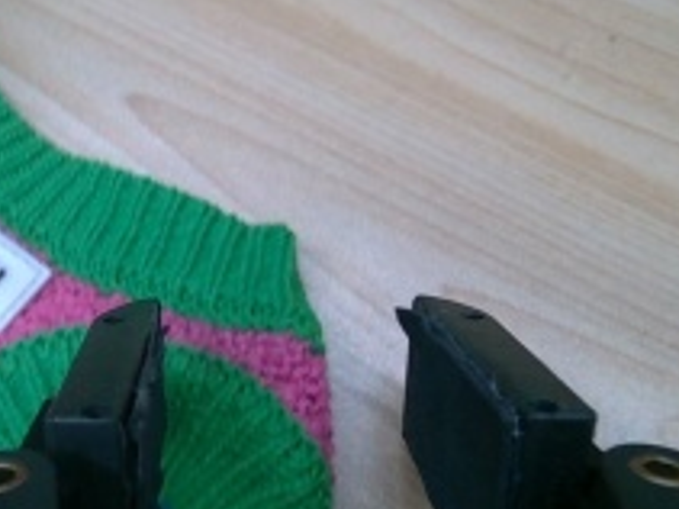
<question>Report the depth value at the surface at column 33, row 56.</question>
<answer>15cm</answer>
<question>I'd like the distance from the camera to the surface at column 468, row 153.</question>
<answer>14cm</answer>
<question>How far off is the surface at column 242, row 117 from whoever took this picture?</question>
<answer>15cm</answer>
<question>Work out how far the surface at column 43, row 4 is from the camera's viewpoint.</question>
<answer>16cm</answer>
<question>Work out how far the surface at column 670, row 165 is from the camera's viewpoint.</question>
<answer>14cm</answer>
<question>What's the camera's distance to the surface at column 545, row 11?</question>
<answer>16cm</answer>
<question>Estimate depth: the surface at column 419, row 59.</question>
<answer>16cm</answer>
